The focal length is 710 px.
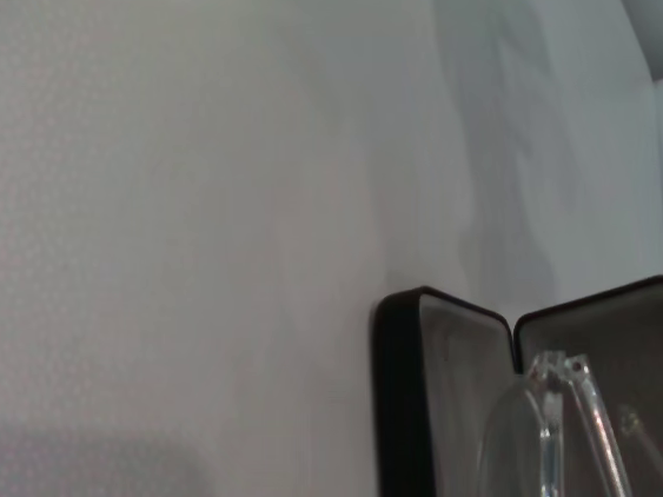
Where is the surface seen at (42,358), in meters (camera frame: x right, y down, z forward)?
(-0.049, 0.019, 0.122)

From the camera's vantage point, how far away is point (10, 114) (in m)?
0.13

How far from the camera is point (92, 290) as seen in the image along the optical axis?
0.13 m

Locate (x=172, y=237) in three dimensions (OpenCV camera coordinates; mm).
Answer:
(-34, -2, 153)

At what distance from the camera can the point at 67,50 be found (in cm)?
14.1

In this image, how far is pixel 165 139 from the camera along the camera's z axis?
0.516 ft

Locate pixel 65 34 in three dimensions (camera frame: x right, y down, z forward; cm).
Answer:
(-5.2, -4.2, 14.1)

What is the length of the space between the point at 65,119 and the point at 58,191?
15 mm

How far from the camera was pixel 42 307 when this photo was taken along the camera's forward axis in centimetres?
12.4

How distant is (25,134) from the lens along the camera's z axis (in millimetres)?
130

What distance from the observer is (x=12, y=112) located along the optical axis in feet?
0.42

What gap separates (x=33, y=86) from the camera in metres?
0.13

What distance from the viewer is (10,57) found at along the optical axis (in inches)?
5.13
